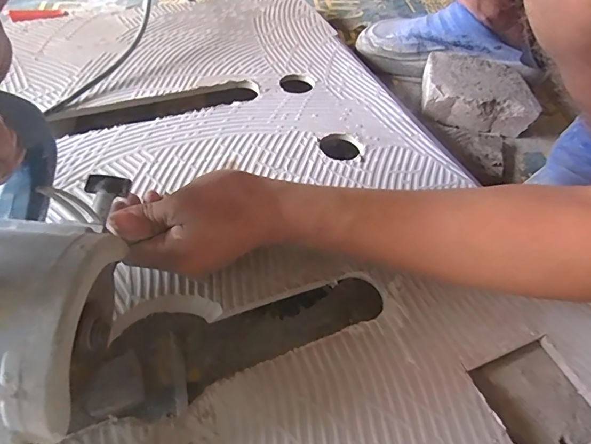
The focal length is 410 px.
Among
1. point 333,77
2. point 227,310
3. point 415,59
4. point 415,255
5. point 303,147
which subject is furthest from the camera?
point 415,59

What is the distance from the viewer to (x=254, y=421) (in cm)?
26.6

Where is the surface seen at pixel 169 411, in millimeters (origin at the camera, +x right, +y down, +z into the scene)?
(-100, 150, 328)

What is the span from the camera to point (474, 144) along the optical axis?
51.7 cm

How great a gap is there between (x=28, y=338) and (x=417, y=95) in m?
0.556

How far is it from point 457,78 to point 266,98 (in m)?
0.249

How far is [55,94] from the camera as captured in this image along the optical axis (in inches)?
19.30

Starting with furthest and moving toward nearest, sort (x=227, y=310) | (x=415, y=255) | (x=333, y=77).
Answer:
(x=333, y=77), (x=227, y=310), (x=415, y=255)

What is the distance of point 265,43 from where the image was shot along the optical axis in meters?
0.590

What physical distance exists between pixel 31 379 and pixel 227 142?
300mm

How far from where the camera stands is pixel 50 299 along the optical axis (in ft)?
0.666

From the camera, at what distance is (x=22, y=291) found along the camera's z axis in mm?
203

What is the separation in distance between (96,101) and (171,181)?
0.172m

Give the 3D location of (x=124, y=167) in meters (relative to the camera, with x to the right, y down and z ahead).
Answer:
(-0.172, -0.055, 0.414)

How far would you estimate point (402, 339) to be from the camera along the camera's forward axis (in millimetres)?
308

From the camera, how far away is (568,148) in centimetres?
41.6

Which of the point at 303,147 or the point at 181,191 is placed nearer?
the point at 181,191

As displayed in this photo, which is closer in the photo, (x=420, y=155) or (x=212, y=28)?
(x=420, y=155)

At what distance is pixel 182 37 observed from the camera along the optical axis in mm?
589

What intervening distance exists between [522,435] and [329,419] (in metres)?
0.131

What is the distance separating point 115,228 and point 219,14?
0.496m

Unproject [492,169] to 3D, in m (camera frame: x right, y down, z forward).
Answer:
(0.235, -0.063, 0.494)
